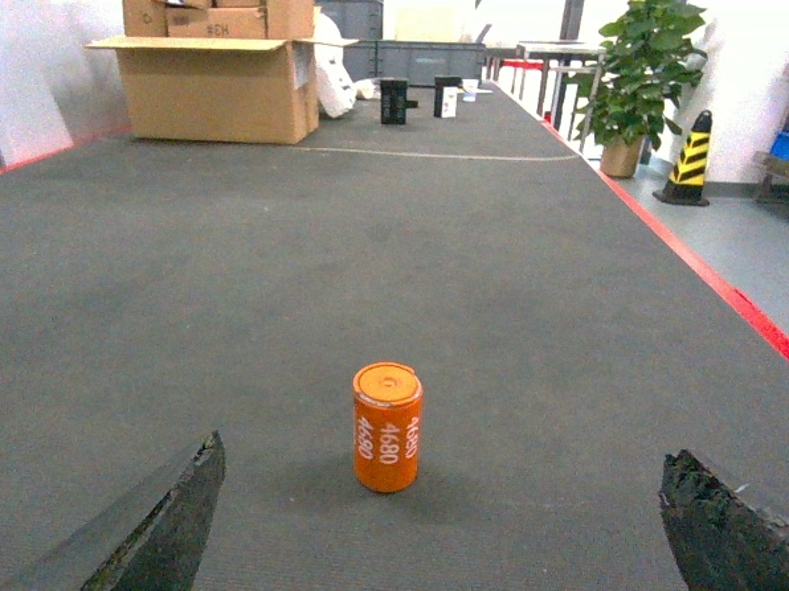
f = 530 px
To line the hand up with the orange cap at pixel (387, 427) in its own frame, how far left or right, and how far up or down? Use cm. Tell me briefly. Shift 0.3 centimeters left and 15.5 centimeters down.
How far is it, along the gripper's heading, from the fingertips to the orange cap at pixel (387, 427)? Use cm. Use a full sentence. Measured along the approach axis, the fingertips are short of the orange cap at pixel (387, 427) by 18.2 centimeters.
